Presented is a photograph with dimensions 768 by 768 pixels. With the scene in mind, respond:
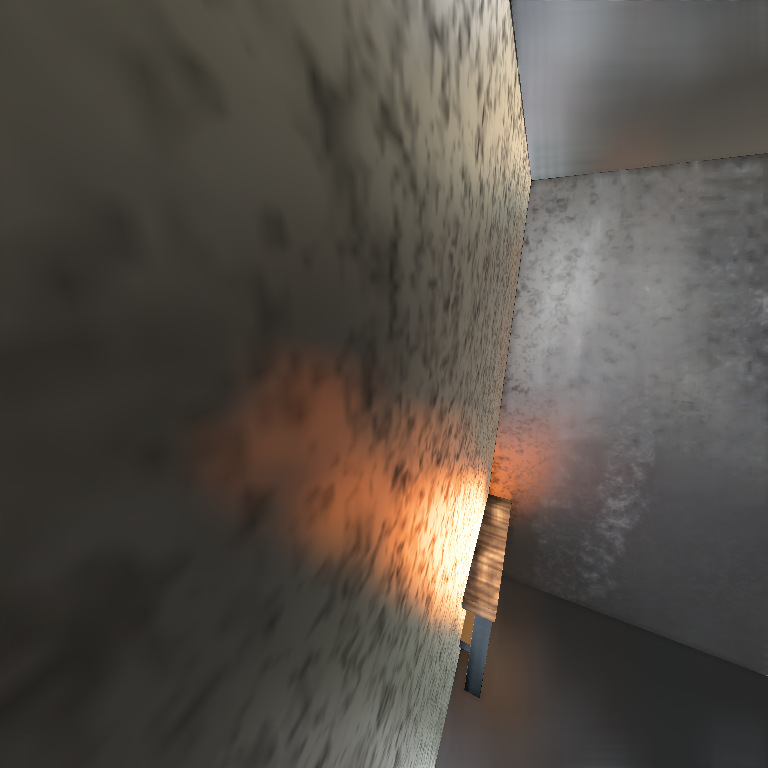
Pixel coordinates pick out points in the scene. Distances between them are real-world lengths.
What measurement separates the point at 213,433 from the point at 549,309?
181.8 cm

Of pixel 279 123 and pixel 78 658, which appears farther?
pixel 279 123

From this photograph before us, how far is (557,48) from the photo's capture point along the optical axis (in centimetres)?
62.2

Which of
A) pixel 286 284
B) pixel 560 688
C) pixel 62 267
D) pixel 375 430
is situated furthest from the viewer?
pixel 560 688

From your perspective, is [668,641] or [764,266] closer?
[764,266]

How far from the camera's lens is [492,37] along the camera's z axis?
1.469 ft

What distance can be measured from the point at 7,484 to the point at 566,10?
90.9 cm

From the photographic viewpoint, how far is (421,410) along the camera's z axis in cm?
39.8

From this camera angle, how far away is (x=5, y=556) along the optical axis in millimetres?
80

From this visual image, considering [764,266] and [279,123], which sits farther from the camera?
[764,266]

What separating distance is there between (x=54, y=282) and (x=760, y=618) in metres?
2.888

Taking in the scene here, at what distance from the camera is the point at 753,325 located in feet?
4.315

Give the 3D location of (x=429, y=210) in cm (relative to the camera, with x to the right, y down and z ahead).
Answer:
(4.7, -18.0, 32.0)

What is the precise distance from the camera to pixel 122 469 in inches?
4.00

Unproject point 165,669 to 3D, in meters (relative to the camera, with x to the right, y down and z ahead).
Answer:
(-0.089, 0.117, 0.126)

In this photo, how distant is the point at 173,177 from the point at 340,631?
33.6cm

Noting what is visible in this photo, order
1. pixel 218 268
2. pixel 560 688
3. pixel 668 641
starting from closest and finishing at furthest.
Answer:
pixel 218 268 < pixel 560 688 < pixel 668 641

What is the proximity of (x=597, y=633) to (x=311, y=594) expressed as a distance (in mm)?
2577

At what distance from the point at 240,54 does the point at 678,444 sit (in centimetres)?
215.6

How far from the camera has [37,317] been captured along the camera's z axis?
0.079 m

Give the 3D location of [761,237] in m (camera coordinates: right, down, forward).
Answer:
(1.509, -0.585, 1.231)

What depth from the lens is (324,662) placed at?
254mm

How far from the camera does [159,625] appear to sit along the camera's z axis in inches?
4.76
